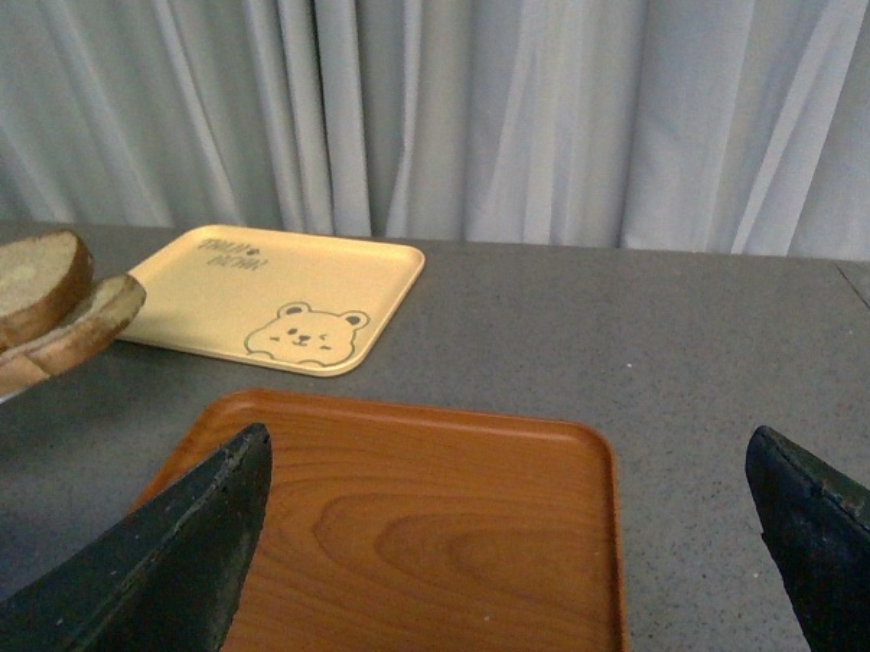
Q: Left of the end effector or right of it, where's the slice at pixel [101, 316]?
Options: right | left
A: left
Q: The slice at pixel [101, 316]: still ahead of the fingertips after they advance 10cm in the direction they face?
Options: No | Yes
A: Yes
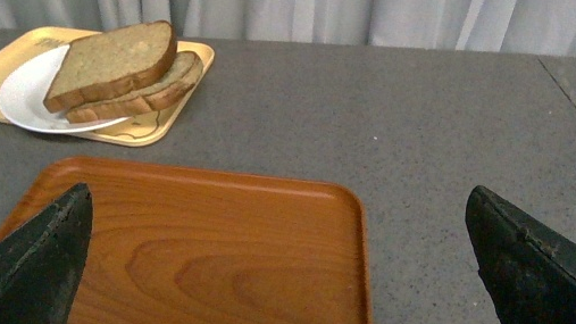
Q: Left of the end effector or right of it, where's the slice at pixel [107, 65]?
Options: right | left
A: left
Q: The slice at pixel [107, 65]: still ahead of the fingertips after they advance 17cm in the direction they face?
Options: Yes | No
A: Yes
